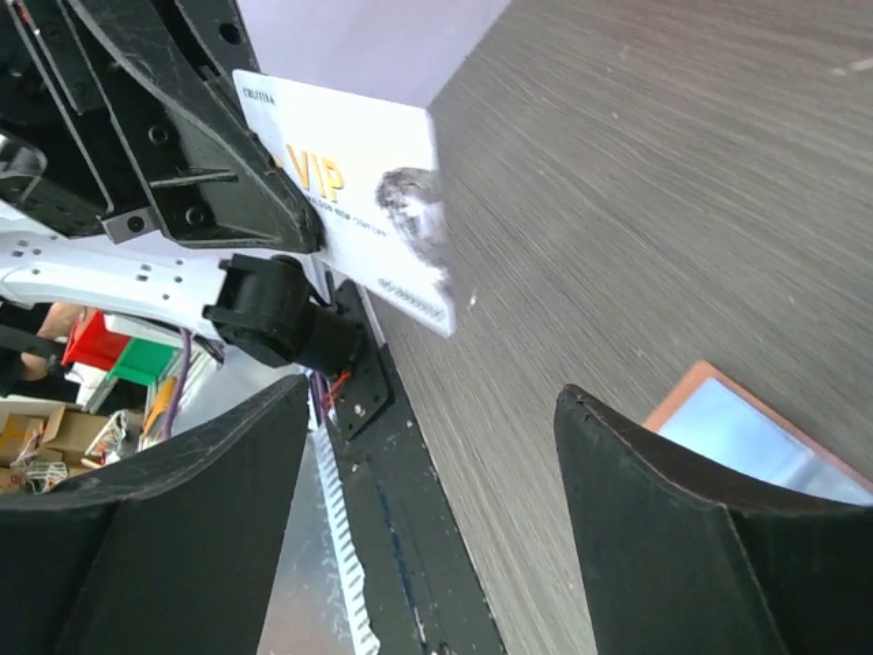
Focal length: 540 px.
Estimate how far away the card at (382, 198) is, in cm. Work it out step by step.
Physical span ≈ 6.3 cm
Endpoints: (321, 87), (455, 328)
Span in pixels = √((455 − 321)² + (328 − 87)²) = 276 px
Depth = focal length × physical span / span in pixels = 540 × 6.3 / 276 = 12.3 cm
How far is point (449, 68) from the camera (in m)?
0.672
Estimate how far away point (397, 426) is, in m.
0.467
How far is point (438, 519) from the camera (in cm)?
39.3
